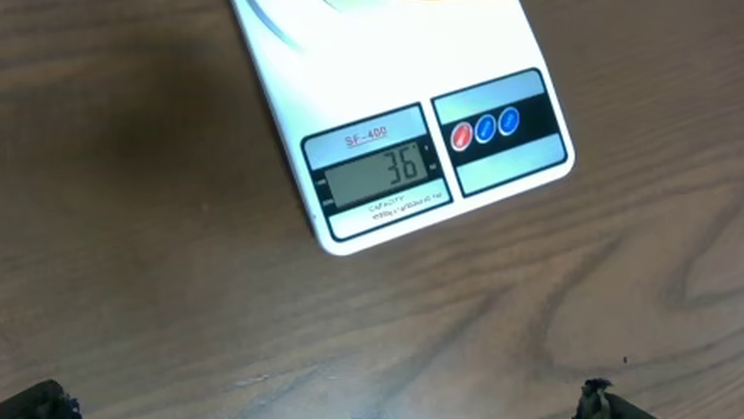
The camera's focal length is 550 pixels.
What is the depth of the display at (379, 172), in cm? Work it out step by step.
Real size ≈ 5.1 cm
Opposite edges: (330, 190), (421, 159)
Size in pixels = √((421 − 330)² + (190 − 159)²) = 96 px
Depth = focal length × real size ÷ size in pixels = 550 × 5.1 ÷ 96 = 29.2 cm
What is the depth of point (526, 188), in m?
0.29
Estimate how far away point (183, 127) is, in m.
0.29
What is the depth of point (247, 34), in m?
0.28
